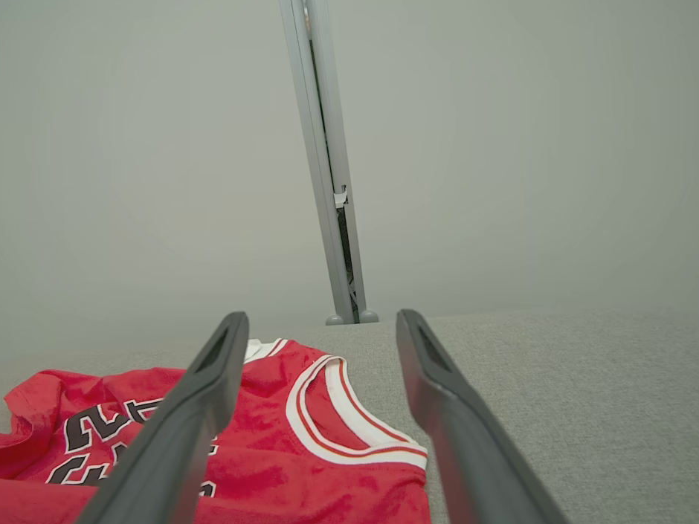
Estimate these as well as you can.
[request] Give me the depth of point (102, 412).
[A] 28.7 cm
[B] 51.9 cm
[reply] [A] 28.7 cm
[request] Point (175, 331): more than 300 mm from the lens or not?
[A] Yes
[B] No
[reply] [A] Yes
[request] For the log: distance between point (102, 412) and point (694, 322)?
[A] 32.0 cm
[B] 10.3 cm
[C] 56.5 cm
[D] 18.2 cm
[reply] [C] 56.5 cm
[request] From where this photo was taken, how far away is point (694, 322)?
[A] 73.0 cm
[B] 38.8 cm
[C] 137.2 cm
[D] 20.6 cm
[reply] [B] 38.8 cm
